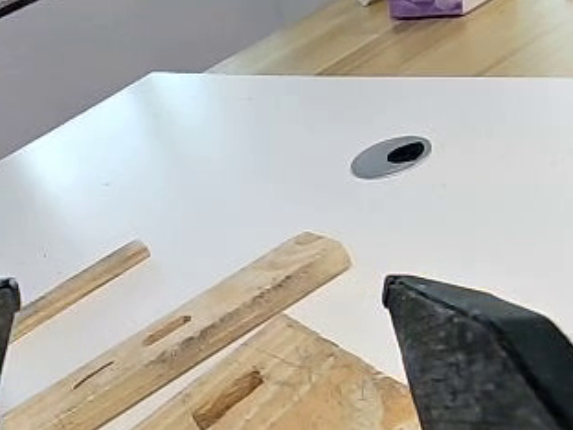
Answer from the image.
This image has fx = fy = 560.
The spot at (397, 298) is at a depth of 0.10 m.
Seen from the camera, the spot at (140, 333) lies at a depth of 0.33 m.
Of the two, the spot at (417, 324) and the spot at (324, 241), the one nearest the camera is the spot at (417, 324).
Going straight from the spot at (397, 298) to the spot at (96, 311) covers 0.32 m.
Looking through the camera, the spot at (223, 351) is about 0.30 m away.
Of the two, the spot at (96, 311) and the spot at (463, 305), the farther is the spot at (96, 311).
